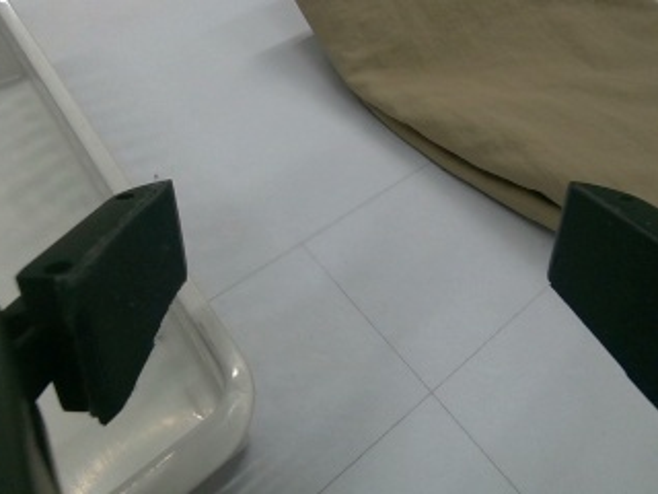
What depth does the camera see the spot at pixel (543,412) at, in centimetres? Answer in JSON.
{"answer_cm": 18.3}
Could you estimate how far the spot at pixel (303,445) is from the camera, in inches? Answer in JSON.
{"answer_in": 6.8}
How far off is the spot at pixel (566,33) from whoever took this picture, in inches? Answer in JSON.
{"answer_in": 9.7}
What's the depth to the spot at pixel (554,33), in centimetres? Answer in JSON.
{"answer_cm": 24.7}
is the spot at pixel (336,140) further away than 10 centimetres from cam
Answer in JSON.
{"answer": true}
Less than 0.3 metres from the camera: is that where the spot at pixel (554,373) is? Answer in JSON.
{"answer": true}
